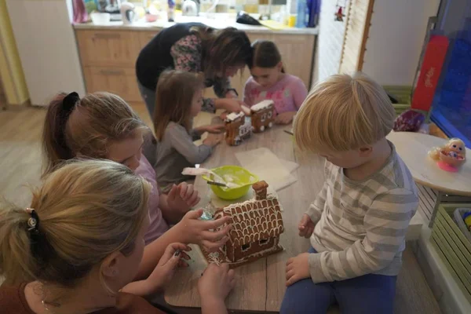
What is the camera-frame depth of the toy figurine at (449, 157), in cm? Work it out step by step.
Edges: (428, 154), (465, 154)
True span across the view ≈ 11.6 cm
Apparent span = 465 - 428 = 37 px
Focal length ≈ 380 px
Distance from the camera = focal length × true span / apparent span = 380 × 11.6 / 37 = 119.1 cm
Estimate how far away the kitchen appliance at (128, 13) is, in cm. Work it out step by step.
Edges: (127, 1), (127, 24)
True span across the view ≈ 19.5 cm
Apparent span = 24 - 1 = 23 px
Distance from the camera = focal length × true span / apparent span = 380 × 19.5 / 23 = 322.2 cm
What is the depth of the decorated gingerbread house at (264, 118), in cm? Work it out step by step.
Edges: (262, 100), (262, 131)
True span across the view ≈ 14.2 cm
Apparent span = 131 - 100 = 31 px
Distance from the camera = focal length × true span / apparent span = 380 × 14.2 / 31 = 174.1 cm
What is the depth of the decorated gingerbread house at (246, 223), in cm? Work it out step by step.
Edges: (199, 246), (282, 218)
True span across the view ≈ 23.7 cm
Apparent span = √((282 - 199)² + (246 - 218)²) = 88 px
Distance from the camera = focal length × true span / apparent span = 380 × 23.7 / 88 = 102.3 cm
